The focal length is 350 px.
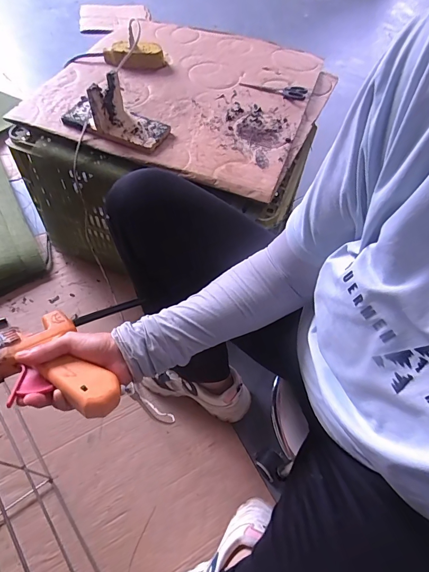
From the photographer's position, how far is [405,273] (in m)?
0.251

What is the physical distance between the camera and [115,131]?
26.34 inches

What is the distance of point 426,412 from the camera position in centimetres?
25.1

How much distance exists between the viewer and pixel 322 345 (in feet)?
1.117

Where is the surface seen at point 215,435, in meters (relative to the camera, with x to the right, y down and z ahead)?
(0.002, 0.306, 0.722)

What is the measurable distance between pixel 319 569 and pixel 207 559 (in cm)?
44.0

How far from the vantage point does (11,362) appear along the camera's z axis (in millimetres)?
382

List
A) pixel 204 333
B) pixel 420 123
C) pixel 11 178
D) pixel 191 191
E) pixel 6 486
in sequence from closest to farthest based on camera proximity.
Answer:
pixel 420 123
pixel 204 333
pixel 191 191
pixel 6 486
pixel 11 178

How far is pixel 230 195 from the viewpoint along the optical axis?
0.627 metres

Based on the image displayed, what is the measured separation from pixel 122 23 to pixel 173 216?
1.711 metres

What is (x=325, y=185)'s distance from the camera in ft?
1.016

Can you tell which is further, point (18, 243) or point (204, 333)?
point (18, 243)

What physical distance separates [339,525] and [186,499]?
440 mm

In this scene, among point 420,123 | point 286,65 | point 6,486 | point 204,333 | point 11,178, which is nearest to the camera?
point 420,123

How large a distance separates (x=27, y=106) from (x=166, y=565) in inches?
35.58

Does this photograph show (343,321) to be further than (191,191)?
No

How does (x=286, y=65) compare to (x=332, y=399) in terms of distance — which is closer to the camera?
(x=332, y=399)

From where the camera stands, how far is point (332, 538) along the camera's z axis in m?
0.288

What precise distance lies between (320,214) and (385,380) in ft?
0.501

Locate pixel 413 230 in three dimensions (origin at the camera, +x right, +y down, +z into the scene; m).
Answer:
(0.135, -0.037, 0.239)

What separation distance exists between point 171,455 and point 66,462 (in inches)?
7.89

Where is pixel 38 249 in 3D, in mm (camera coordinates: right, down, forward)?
(-459, -96, 922)

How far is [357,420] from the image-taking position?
30.2 cm
